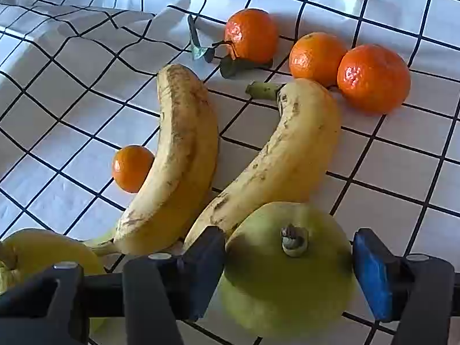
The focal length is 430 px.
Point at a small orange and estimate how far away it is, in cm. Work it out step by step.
Position in the image: (372, 77)
Edges: (339, 66), (408, 92)
Span in the image = √((408 − 339)² + (92 − 66)²) = 74 px
Real span ≈ 4.8 cm
Distance = focal length × real span ÷ span in the image = 430 × 4.8 ÷ 74 = 27.9 cm
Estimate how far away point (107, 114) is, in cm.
32.3
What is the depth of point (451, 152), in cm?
25.9
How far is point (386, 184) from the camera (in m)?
0.248
